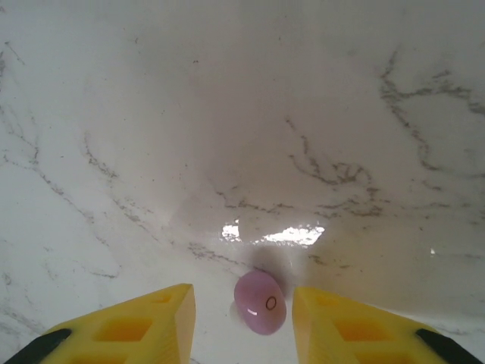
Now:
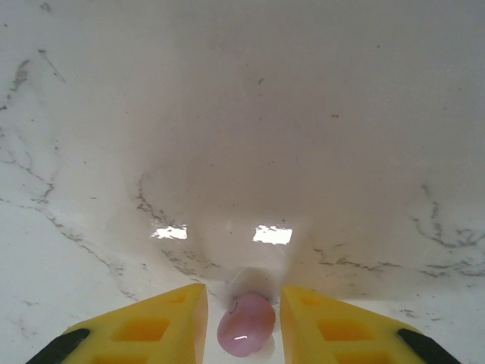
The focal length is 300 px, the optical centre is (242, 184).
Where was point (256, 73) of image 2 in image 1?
[133, 35]
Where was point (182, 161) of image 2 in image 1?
[106, 118]
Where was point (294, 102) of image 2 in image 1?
[164, 55]
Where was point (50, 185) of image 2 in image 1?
[36, 148]
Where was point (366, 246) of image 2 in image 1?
[257, 187]
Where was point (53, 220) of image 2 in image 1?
[44, 177]
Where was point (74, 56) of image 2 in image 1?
[25, 43]
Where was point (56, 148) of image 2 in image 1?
[32, 118]
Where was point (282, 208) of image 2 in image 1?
[182, 154]
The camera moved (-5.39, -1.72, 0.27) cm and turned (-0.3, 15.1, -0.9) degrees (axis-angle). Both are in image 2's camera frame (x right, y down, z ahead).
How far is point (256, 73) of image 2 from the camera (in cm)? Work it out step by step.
In image 1: (133, 35)
Lens distortion: small
With the camera's turn undone = (133, 35) rotated by (0.3, -15.1, 0.9) degrees = (34, 8)
Parallax in x = 34 - 256 = -222 px
Pixels from centre = 34 - 242 = -208 px
Depth = (focal length × move right - pixels from centre × move ahead) / parallax = (300 × (-5.39) - (-208) × 0.27) / (-222) = (-1617 - (-56.16)) / (-222) = -1560.84 / (-222) = 7.0 cm
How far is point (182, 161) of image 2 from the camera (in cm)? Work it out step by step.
In image 1: (106, 118)
Lens distortion: small
With the camera's turn undone = (106, 118) rotated by (0.3, -15.1, 0.9) degrees = (-4, 101)
Parallax in x = -4 - 182 = -186 px
Pixels from centre = -4 - 242 = -246 px
Depth = (focal length × move right - pixels from centre × move ahead) / parallax = (300 × (-5.39) - (-246) × 0.27) / (-186) = (-1617 - (-66.42)) / (-186) = -1550.58 / (-186) = 8.3 cm
